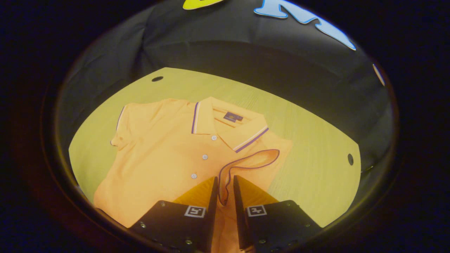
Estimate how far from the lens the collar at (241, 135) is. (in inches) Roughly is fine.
It's about 9 inches away.
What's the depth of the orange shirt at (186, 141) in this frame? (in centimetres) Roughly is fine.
Maybe 20 centimetres.
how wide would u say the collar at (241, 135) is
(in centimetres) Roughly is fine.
About 15 centimetres.
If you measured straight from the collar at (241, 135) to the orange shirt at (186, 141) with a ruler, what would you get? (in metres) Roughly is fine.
approx 0.11 metres
